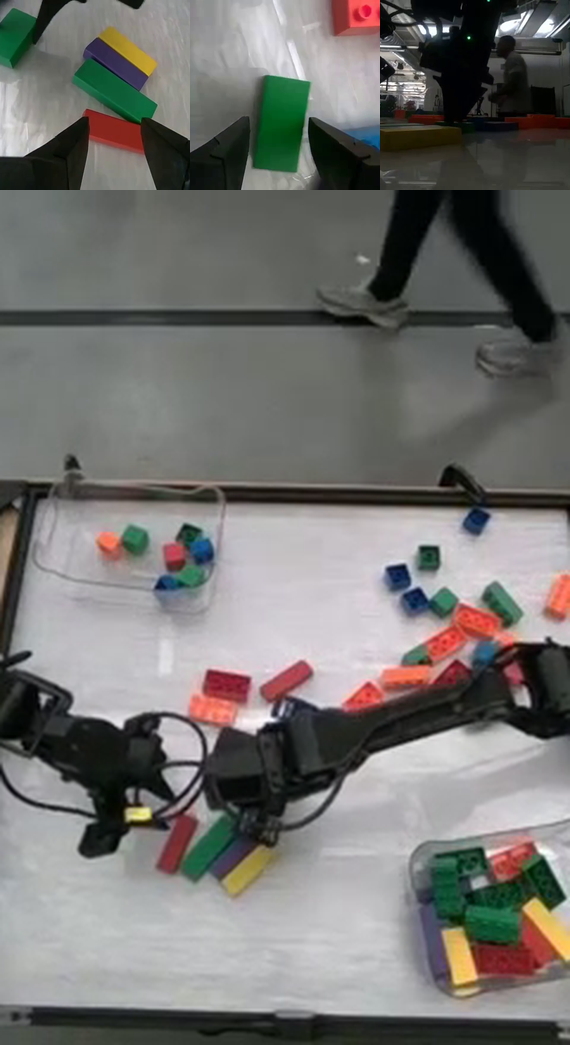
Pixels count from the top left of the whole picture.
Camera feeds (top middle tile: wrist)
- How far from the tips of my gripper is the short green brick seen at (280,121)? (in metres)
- 0.005 m
